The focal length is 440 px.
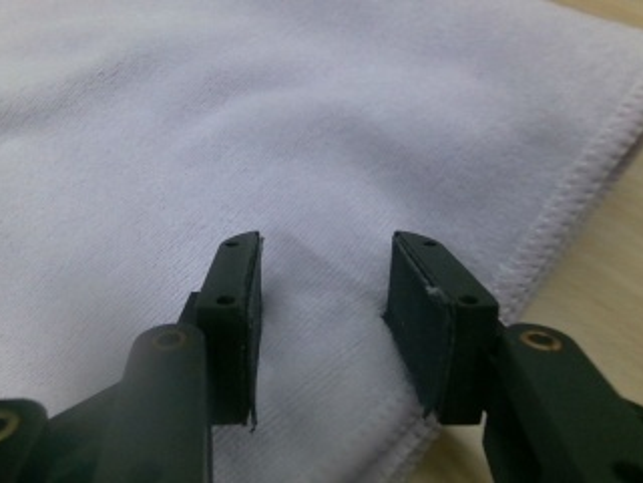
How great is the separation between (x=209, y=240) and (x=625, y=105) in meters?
0.118

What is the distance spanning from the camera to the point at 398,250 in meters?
0.093

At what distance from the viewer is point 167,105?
0.536ft

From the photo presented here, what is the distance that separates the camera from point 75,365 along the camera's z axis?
0.363 feet

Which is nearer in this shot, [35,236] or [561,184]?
[561,184]

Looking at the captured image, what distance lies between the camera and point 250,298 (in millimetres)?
75

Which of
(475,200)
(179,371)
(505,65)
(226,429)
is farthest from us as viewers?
(505,65)

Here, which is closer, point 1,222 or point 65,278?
point 65,278

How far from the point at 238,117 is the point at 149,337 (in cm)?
10.7

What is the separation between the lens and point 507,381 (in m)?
0.066

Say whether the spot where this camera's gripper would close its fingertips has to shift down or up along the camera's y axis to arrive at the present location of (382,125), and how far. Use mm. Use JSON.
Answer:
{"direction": "up", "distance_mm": 41}

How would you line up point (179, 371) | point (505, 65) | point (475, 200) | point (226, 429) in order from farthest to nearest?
point (505, 65), point (475, 200), point (226, 429), point (179, 371)

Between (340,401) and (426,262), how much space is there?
0.112 feet

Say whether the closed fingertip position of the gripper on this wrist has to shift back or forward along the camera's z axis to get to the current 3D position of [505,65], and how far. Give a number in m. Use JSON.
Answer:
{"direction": "forward", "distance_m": 0.027}

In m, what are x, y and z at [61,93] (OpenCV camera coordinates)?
(-0.107, -0.061, 0.170)

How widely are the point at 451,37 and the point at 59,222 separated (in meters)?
0.152

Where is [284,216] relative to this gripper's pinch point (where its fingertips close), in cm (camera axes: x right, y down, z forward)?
(-1.1, -1.4, 1.2)

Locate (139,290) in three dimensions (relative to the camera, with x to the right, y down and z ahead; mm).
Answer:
(-52, 14, 121)

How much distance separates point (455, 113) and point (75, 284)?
12.5 centimetres

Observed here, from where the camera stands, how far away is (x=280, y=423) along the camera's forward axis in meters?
0.093

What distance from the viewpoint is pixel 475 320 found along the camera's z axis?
2.84 inches

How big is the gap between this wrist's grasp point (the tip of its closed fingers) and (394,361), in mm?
30

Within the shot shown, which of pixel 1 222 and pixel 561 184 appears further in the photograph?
pixel 1 222

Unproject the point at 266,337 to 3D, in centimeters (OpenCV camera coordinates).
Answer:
(-1.3, 2.3, 10.3)

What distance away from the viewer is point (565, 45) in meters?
0.137

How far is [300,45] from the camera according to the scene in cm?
16.8

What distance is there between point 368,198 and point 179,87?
93mm
